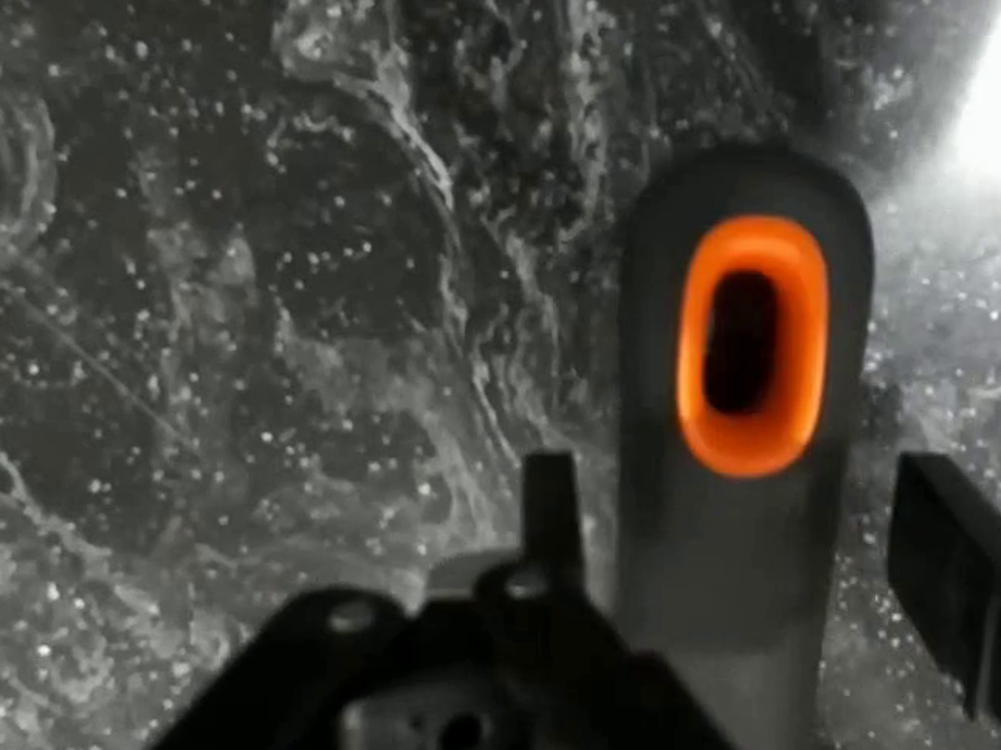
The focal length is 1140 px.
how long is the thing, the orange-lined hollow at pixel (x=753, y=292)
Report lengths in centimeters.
3.9 centimeters

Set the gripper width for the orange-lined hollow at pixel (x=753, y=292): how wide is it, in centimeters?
2.2 centimeters

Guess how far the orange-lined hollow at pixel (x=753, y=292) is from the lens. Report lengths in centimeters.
17.2 centimeters

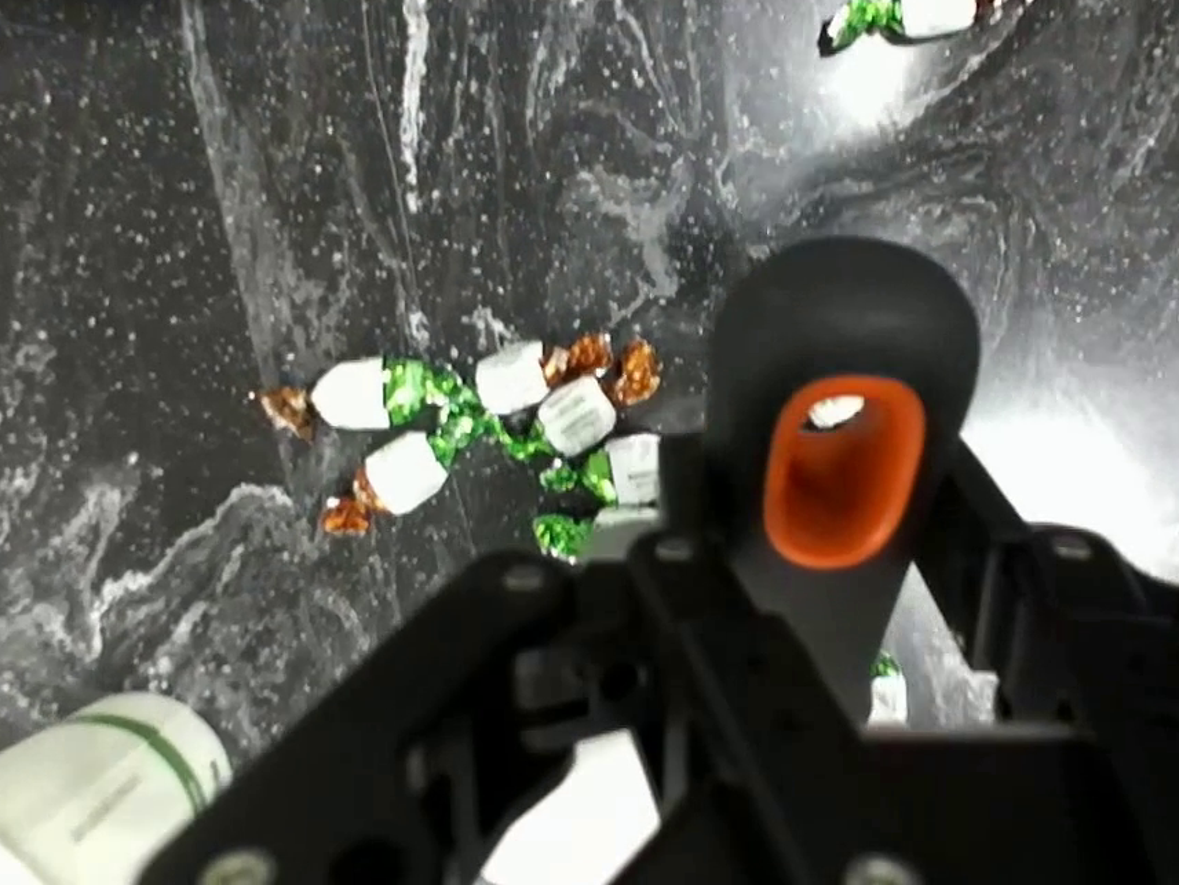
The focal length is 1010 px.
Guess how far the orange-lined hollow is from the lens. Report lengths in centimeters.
15.3 centimeters

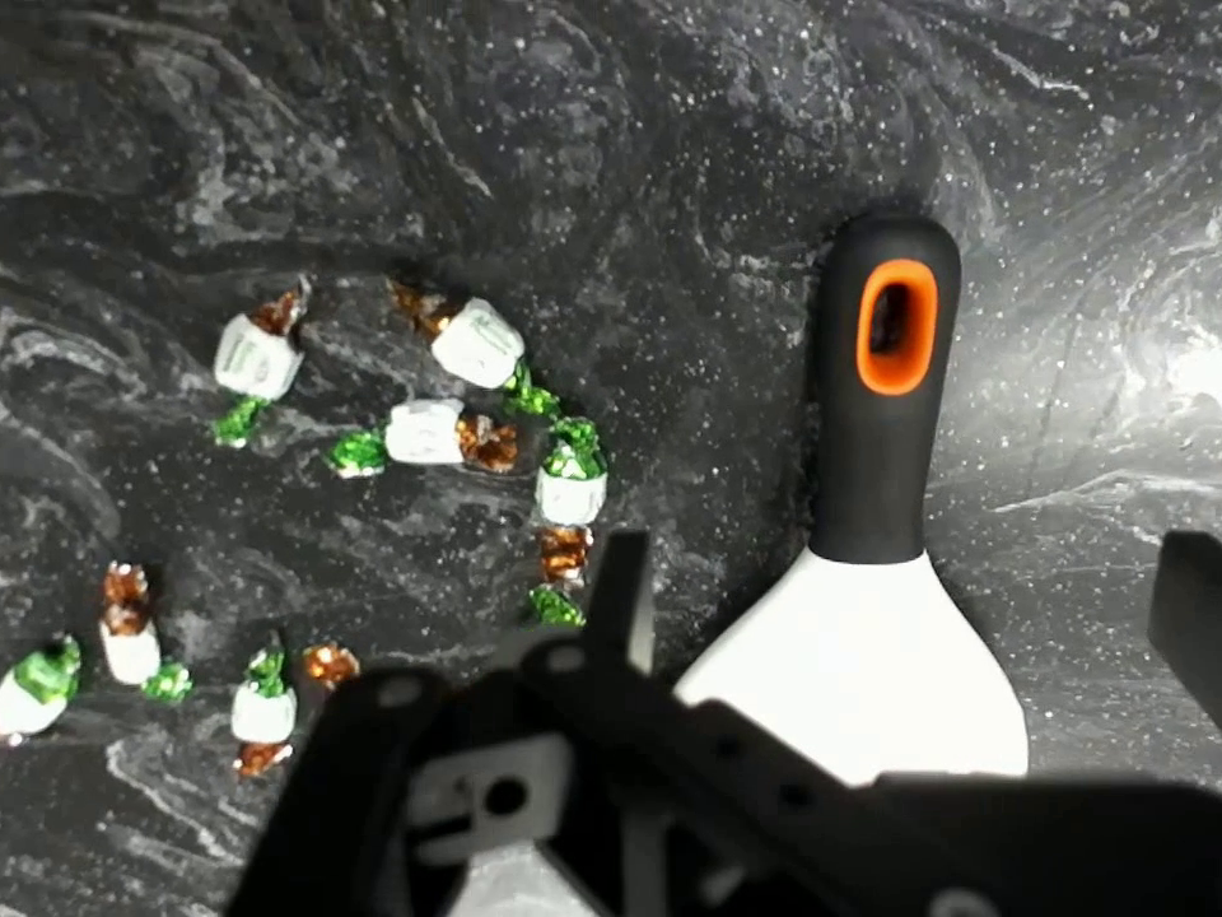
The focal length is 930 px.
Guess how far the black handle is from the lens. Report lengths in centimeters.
25.1 centimeters

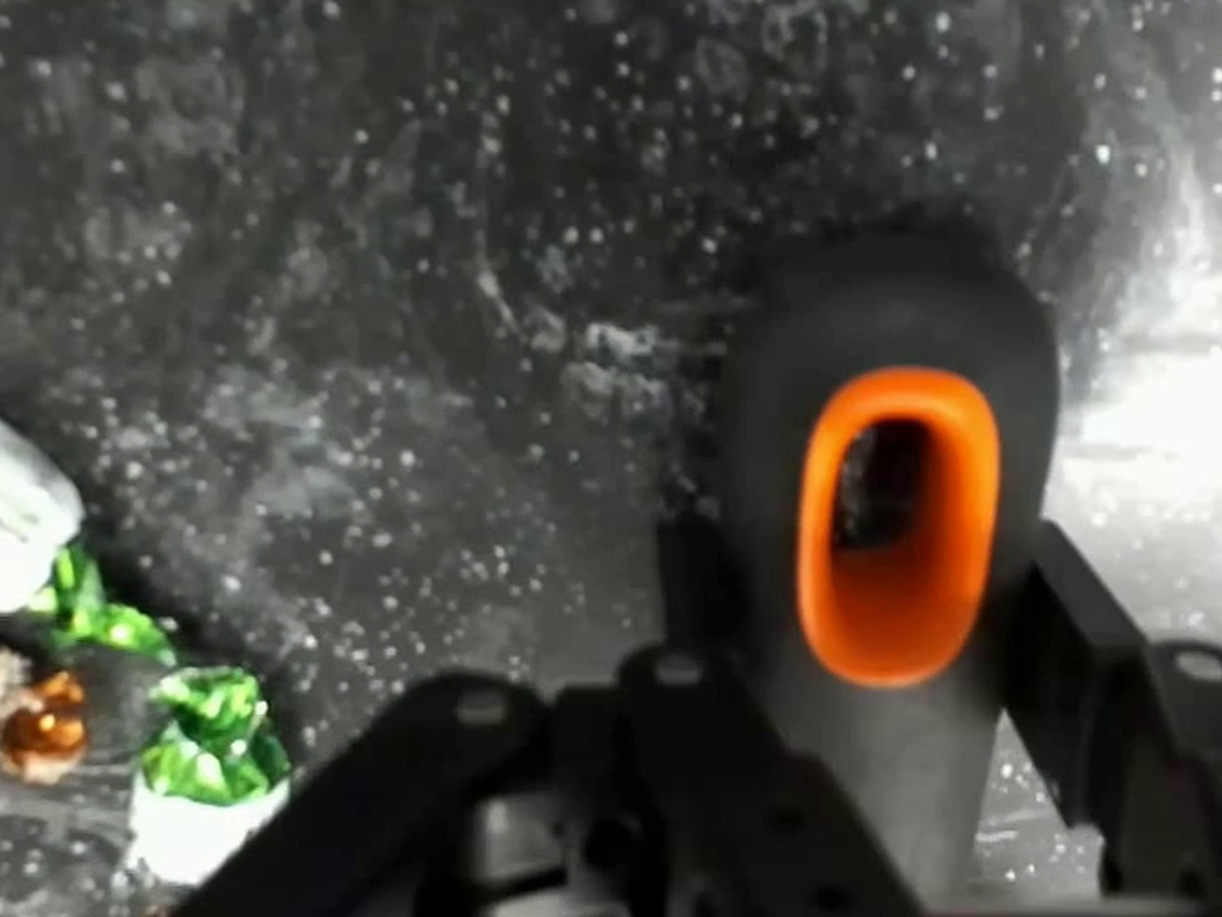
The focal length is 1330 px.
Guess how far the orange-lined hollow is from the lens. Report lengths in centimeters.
14.9 centimeters

